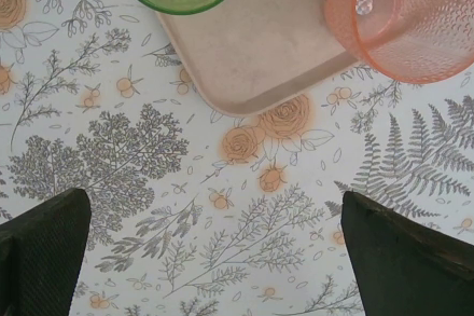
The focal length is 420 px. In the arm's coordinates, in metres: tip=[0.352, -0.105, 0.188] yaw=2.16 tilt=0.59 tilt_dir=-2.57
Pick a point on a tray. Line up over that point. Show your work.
Tray: at (263, 46)
Spot straight below the gripper: (213, 106)
Offset right in the picture ≈ 0.036 m
Offset up in the picture ≈ 0.043 m
Picture right, in the arm's axes = (cos(yaw), sin(yaw)) = (cos(2.16), sin(2.16)) = (-0.556, 0.831)
Picture up, in the arm's axes = (-sin(yaw), cos(yaw)) = (-0.831, -0.556)
Move = offset right × picture right + offset up × picture up = 0.036 × (-0.556, 0.831) + 0.043 × (-0.831, -0.556) = (-0.056, 0.006) m
New position = tip + move = (0.352, -0.105) + (-0.056, 0.006) = (0.296, -0.099) m
Distance to move = √((-0.056)² + 0.006²) = 0.056 m
Lined up before moving (within 0.02 m)? 0.056 ≥ 0.02, so no
